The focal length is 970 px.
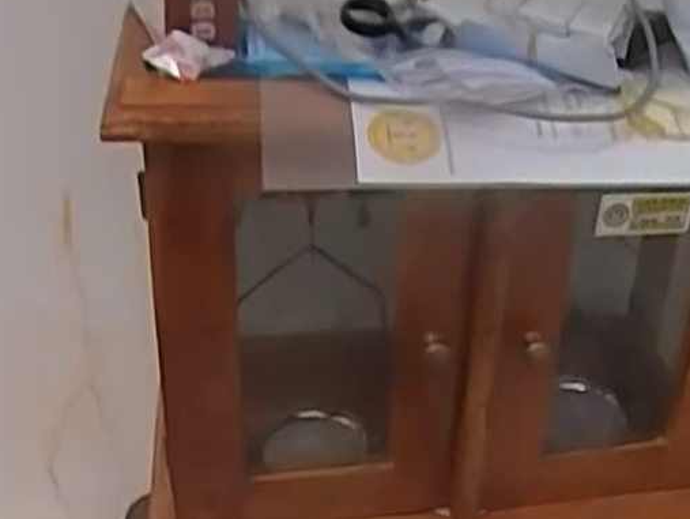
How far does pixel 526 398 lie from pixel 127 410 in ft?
1.089

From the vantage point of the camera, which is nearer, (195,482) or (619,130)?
(619,130)

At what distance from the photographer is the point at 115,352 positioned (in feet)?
2.378

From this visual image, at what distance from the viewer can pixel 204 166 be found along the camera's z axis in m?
0.440

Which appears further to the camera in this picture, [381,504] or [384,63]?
[381,504]

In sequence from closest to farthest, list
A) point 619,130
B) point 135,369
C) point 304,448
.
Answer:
1. point 619,130
2. point 304,448
3. point 135,369

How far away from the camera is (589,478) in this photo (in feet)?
2.041

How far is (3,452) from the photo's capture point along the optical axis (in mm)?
785

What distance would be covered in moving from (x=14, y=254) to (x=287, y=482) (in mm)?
247

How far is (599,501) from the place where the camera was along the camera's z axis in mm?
615

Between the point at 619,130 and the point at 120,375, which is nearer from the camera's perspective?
the point at 619,130

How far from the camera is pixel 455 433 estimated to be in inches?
22.51

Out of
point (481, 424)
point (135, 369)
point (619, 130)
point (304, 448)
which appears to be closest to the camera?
point (619, 130)

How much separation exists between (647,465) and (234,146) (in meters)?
0.358

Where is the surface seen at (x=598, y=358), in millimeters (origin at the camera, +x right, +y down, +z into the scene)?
(237, 94, 892)

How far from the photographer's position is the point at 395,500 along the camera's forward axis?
601mm

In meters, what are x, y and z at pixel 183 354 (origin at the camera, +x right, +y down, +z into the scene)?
(-0.086, 0.051, 0.540)

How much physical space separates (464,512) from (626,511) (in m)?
0.105

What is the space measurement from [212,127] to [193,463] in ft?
0.710

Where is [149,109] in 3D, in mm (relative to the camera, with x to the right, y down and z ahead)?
(-86, -67, 438)

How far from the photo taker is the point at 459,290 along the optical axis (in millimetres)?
516

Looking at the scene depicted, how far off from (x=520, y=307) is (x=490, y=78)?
0.134 meters

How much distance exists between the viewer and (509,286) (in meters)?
0.502
